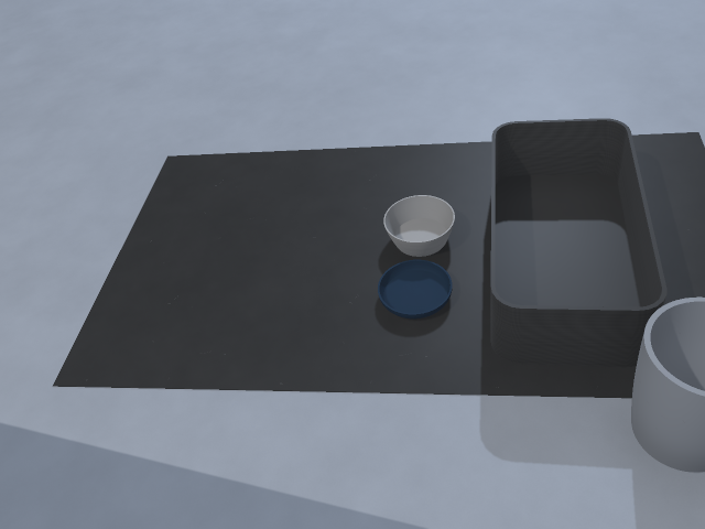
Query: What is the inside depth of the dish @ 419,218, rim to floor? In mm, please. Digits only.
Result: 21
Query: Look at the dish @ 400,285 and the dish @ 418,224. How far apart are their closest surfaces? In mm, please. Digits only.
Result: 10
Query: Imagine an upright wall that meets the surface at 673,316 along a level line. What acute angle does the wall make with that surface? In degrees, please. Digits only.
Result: 0
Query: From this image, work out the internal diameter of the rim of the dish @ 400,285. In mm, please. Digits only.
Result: 58
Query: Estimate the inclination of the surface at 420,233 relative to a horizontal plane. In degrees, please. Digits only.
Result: 0
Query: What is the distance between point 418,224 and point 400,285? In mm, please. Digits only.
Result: 77
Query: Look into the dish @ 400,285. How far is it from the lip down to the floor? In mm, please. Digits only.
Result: 9
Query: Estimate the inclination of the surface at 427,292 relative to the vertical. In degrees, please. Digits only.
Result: 90
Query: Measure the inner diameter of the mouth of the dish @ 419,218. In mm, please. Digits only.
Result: 60
